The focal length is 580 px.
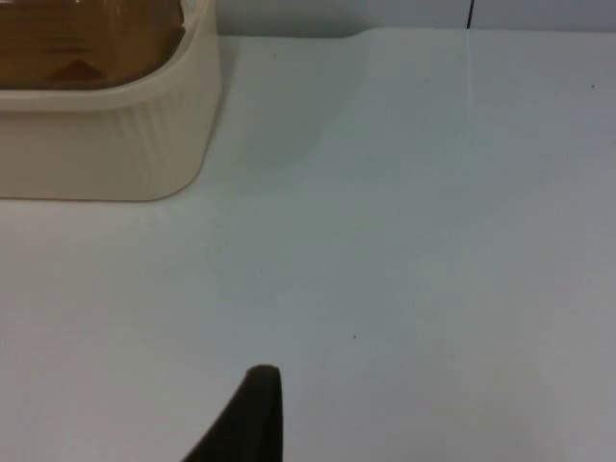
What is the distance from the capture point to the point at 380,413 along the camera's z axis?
402 mm

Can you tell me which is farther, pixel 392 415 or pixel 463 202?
pixel 463 202

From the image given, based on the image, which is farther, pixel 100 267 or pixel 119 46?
pixel 100 267

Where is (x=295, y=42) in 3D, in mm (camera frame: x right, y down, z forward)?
(-15, -256, 736)

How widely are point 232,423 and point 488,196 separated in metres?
0.49

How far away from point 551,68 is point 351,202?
314 millimetres

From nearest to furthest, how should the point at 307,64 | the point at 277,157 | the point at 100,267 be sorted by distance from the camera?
the point at 100,267 → the point at 277,157 → the point at 307,64

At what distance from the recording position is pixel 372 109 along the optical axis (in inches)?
25.07

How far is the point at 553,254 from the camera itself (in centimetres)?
49.1

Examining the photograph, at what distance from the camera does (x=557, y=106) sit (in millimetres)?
626

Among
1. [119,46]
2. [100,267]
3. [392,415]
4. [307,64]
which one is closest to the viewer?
[392,415]

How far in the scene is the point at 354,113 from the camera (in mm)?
634

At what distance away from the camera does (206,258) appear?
1.656 ft

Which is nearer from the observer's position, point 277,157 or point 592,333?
point 592,333

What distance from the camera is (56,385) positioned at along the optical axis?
1.404ft

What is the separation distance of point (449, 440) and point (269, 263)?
0.20 m

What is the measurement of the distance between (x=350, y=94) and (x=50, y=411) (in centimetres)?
43.9

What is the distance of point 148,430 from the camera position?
0.40 m

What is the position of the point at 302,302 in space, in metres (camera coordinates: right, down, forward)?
(-0.003, 0.044, 0.468)

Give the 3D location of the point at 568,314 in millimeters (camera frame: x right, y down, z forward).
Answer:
(199, 51, 451)

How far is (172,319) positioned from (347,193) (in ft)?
0.66

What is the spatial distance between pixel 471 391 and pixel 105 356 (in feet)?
0.88

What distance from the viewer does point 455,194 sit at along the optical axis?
544 millimetres
